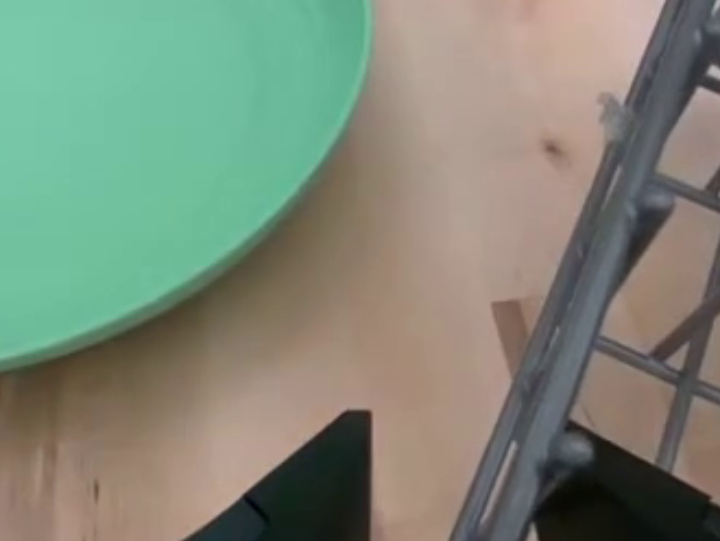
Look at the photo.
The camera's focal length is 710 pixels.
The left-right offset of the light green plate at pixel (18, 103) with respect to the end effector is 5.8 inches to the left.
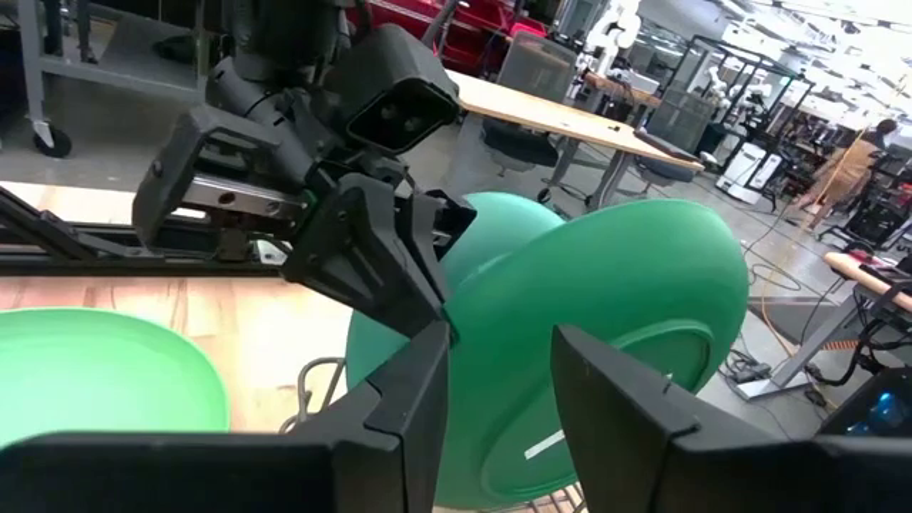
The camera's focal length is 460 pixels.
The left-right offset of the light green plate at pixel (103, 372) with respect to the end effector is 12.0 inches to the left.
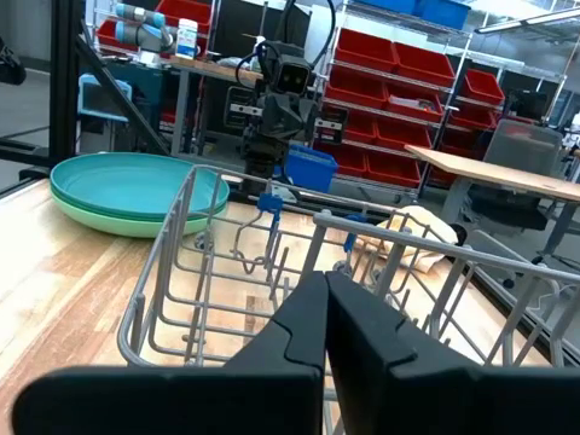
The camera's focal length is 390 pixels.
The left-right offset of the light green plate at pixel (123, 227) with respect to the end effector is 8.5 inches to the left.
